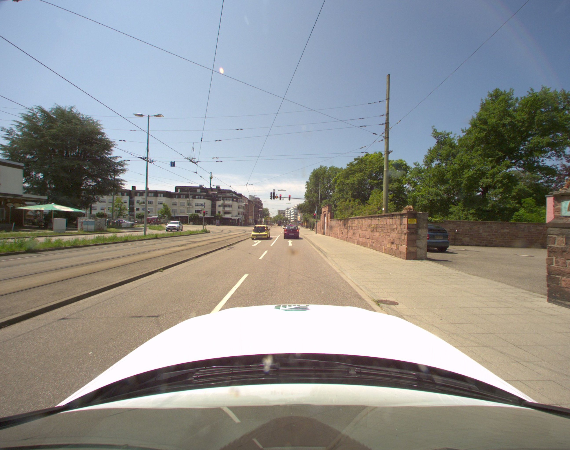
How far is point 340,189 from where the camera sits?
33.3 metres

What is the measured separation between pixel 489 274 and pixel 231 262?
858 cm

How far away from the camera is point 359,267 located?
730cm

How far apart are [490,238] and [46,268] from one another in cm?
2472

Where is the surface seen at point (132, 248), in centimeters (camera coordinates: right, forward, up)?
(-864, 1179, -135)

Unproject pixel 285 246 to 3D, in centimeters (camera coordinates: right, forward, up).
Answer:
(-21, 1480, -156)

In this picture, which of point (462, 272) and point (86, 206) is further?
point (86, 206)

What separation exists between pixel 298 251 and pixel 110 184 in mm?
39341

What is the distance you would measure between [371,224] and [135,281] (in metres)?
11.1

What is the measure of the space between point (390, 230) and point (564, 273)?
20.3ft

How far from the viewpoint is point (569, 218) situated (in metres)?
3.81

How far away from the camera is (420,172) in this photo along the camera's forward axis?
31431mm

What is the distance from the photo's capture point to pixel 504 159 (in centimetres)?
2556

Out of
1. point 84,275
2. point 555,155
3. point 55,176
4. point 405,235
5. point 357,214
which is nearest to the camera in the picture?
point 84,275

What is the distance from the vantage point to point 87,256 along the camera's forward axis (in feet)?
28.8

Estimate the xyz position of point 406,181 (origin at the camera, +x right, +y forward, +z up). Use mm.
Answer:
(18026, 32759, 6343)

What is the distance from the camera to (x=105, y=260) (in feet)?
26.7

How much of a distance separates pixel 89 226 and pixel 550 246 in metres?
33.9

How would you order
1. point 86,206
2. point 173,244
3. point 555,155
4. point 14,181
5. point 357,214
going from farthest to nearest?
point 86,206 → point 555,155 → point 14,181 → point 357,214 → point 173,244

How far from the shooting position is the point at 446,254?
34.9ft

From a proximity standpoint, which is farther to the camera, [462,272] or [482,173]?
[482,173]

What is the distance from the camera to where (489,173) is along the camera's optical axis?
21.2 meters
